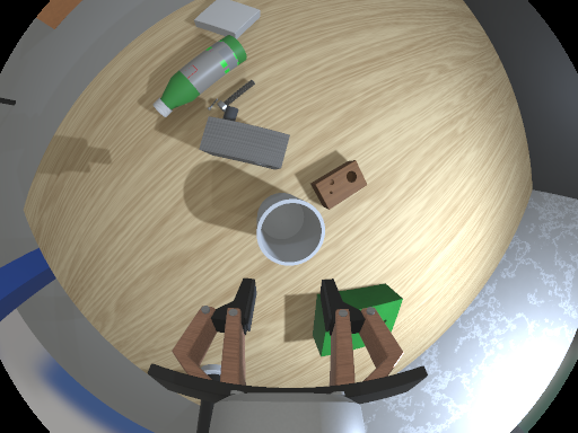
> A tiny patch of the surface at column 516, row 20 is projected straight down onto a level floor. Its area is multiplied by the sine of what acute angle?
around 0 degrees
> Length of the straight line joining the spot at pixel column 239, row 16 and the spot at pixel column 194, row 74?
around 0.144 m
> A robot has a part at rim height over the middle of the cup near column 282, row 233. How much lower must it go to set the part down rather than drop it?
around 0.081 m
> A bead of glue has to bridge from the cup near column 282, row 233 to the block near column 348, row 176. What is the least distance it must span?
around 0.025 m
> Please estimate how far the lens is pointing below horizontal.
around 75 degrees
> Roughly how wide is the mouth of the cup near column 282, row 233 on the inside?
around 0.067 m
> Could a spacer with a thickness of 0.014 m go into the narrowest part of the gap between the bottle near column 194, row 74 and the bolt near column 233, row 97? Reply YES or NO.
YES
